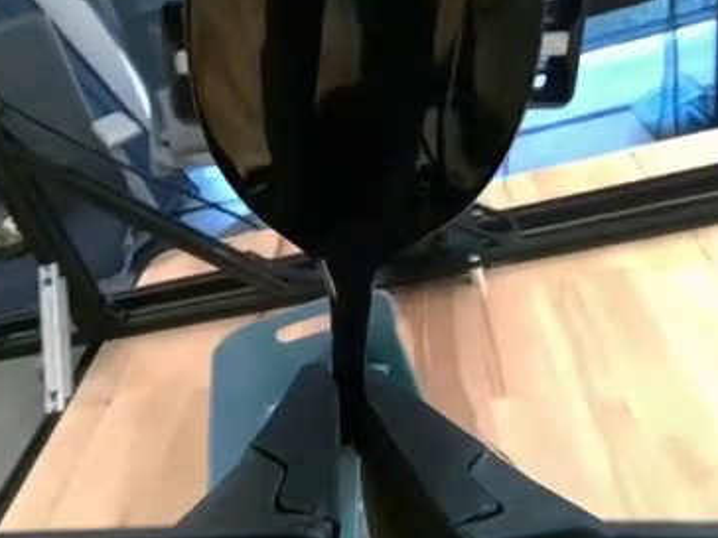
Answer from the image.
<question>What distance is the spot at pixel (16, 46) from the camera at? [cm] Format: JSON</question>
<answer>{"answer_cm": 173.9}</answer>
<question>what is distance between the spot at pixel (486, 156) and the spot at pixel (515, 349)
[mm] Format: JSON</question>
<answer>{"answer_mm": 448}</answer>
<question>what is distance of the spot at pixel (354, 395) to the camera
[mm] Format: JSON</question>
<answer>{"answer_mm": 94}</answer>
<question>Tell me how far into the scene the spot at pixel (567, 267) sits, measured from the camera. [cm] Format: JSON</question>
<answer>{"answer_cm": 59.8}</answer>
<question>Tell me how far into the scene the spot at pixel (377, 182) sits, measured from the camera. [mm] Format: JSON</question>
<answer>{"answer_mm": 93}</answer>
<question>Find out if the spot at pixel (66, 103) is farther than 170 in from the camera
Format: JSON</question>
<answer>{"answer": false}</answer>
